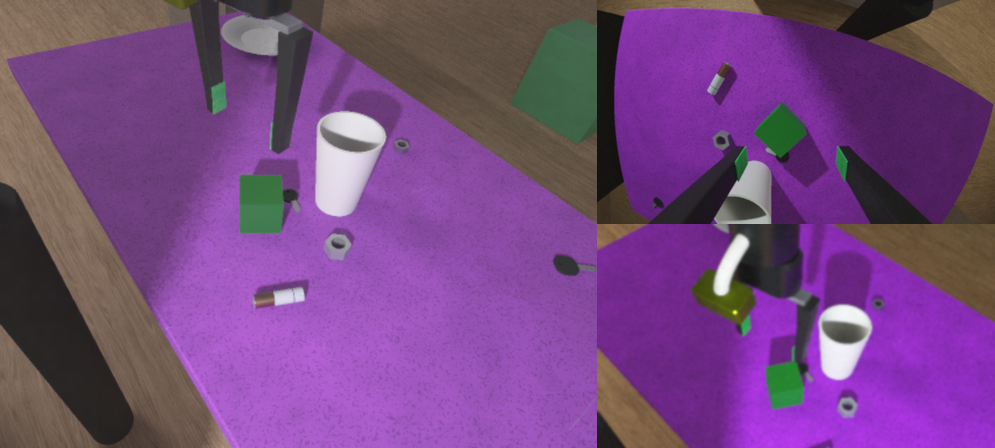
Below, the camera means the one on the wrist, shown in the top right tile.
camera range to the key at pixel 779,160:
28.2 cm
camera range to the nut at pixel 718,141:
27.3 cm
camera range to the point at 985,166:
106.8 cm
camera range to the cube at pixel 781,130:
22.6 cm
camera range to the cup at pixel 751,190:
19.6 cm
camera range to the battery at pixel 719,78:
24.5 cm
